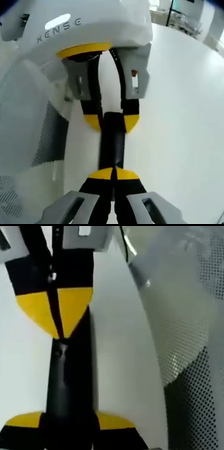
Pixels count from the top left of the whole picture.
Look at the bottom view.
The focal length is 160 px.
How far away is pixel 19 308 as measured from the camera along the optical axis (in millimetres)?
173

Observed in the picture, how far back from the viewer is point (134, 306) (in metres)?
0.20

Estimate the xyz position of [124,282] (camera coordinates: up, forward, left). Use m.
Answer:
(0.079, 0.225, -0.021)

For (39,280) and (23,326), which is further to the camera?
(23,326)

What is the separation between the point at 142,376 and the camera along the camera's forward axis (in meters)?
0.15

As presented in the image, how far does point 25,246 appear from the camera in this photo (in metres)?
0.06

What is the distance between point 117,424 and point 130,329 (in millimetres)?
114

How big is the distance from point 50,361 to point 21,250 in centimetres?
10.8

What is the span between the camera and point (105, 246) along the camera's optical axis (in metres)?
0.07

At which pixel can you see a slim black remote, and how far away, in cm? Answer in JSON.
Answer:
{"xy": [68, 387], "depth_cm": 12.4}

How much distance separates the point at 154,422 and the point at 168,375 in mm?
75

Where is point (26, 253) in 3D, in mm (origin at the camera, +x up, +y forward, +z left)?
(45, 67, 42)

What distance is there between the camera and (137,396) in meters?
0.14

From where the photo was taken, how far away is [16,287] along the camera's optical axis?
7.8 cm

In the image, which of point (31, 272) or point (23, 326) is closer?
point (31, 272)

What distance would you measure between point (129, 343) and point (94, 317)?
0.163 feet

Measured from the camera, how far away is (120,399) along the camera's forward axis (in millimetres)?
139

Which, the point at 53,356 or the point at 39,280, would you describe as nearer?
the point at 39,280
